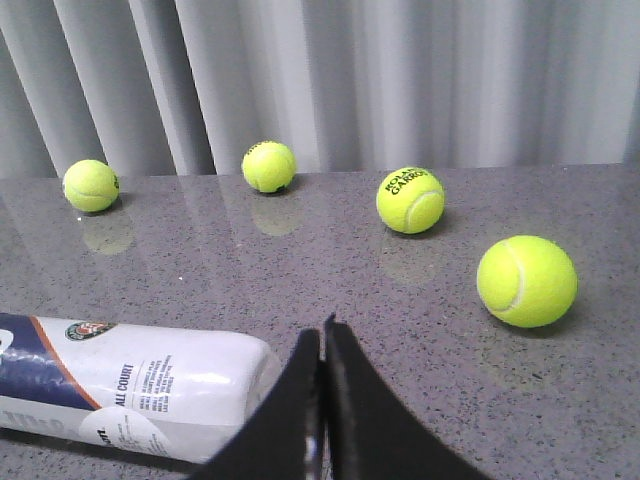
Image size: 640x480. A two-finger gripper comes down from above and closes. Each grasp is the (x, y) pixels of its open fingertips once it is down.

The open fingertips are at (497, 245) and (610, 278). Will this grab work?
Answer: No

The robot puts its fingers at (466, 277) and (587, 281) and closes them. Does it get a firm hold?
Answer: Yes

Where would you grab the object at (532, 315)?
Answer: [[465, 277], [589, 286]]

